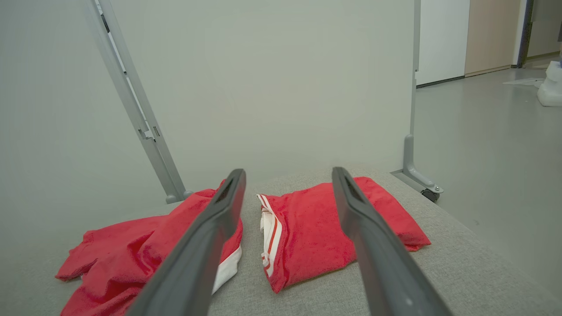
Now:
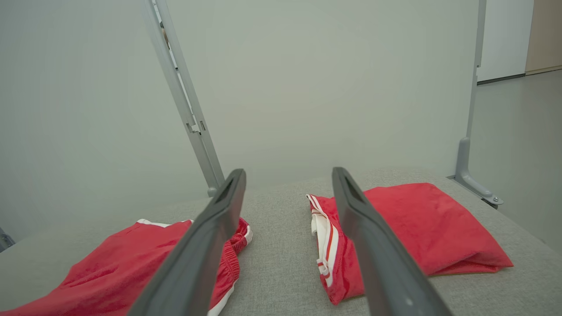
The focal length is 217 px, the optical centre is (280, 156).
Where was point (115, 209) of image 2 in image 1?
[63, 224]
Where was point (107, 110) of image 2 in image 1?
[48, 117]
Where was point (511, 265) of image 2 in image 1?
[429, 243]
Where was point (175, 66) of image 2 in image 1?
[124, 70]
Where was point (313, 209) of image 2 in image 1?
[263, 207]
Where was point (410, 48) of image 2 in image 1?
[356, 54]
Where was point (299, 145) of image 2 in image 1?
[258, 148]
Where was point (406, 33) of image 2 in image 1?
[351, 40]
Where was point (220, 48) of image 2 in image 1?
[172, 52]
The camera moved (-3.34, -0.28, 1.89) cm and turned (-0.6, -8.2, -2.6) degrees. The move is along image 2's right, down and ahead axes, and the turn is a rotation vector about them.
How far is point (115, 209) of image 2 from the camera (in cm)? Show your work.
Match in image 1: (63, 224)
Lens distortion: too large to triangulate
Estimated depth ≈ 88.5 cm
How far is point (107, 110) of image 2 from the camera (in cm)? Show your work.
Match in image 1: (48, 117)
Lens distortion: too large to triangulate
Estimated depth ≈ 75.1 cm
